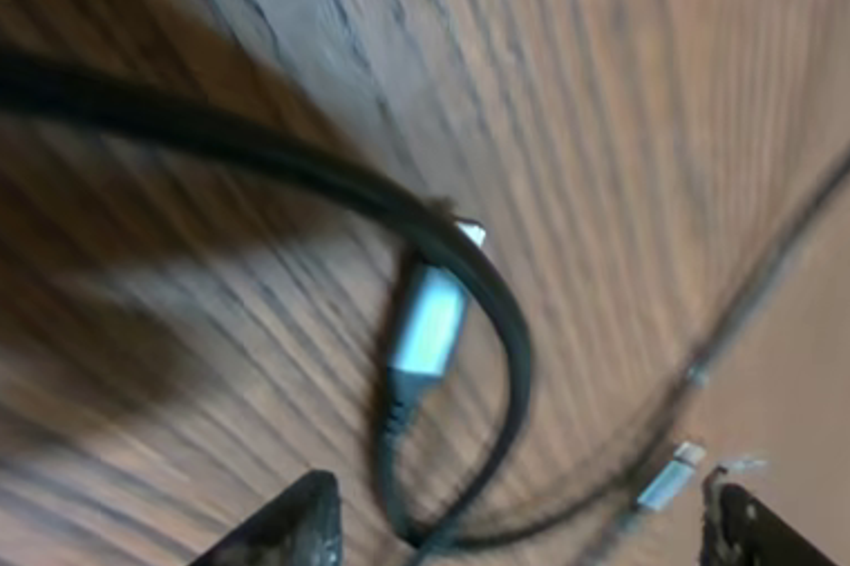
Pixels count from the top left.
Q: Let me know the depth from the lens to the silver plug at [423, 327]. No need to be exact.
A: Roughly 12 cm from the viewpoint.
